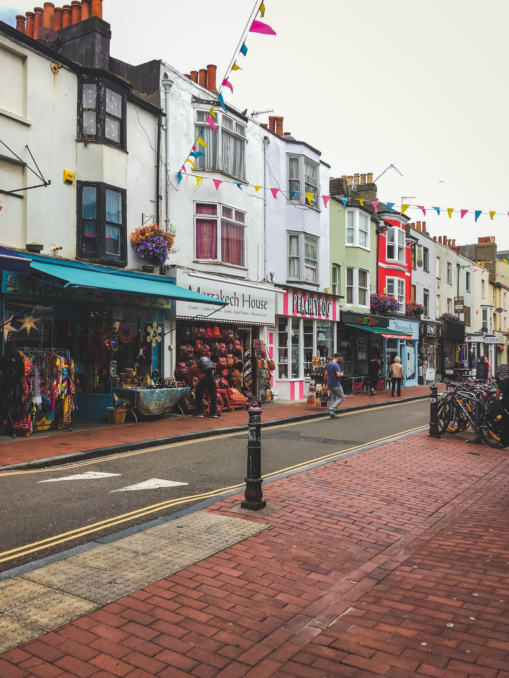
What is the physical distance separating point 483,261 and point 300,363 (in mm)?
32735

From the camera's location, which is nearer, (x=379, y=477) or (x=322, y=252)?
(x=379, y=477)

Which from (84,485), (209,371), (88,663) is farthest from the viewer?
(209,371)

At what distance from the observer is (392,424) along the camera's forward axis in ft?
49.1

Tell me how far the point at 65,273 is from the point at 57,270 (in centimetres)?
19

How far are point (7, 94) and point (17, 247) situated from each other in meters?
3.41

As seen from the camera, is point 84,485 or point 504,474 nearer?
point 84,485

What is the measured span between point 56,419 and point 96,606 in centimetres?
918

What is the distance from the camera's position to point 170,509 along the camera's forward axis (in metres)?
6.29

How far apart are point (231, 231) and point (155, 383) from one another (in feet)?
22.2

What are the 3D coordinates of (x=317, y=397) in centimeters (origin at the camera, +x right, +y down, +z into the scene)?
(207, 191, 1838)

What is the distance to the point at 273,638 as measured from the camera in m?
3.58

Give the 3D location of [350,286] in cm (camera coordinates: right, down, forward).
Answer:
(475, -263, 2792)

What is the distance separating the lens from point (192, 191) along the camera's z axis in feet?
58.0

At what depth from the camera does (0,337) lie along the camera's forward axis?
1151 cm

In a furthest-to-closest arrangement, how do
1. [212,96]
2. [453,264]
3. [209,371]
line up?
[453,264], [212,96], [209,371]

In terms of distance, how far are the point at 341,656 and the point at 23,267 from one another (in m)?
8.88

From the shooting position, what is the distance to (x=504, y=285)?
6045 cm

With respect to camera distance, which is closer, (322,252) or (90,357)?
(90,357)

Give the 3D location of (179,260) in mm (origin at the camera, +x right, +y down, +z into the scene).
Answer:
(-2269, -2392, 17069)

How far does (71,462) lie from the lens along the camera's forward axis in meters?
9.45

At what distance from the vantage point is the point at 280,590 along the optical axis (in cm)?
433

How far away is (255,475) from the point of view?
6.31 metres
